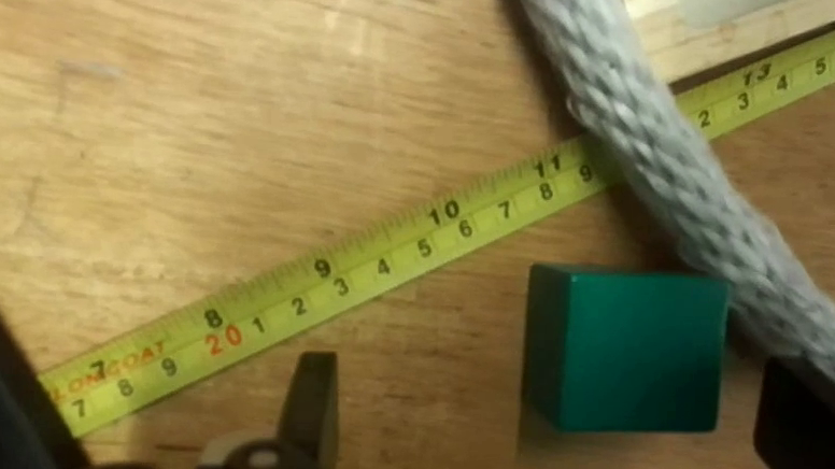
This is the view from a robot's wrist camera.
Someone behind the camera is looking at the green block seen at (622, 328). Which way should they turn their head to see the extended tape measure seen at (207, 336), right or left? -> Left.
Which image half, right or left, should the arm drop a lid in so it is on the other side from the extended tape measure? -> Right.
